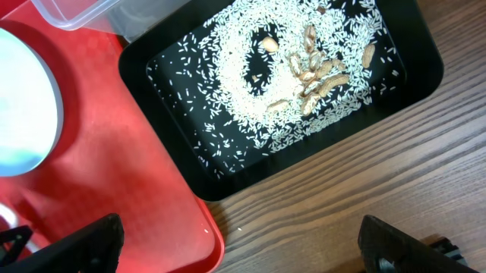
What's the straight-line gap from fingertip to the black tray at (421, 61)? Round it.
10 inches
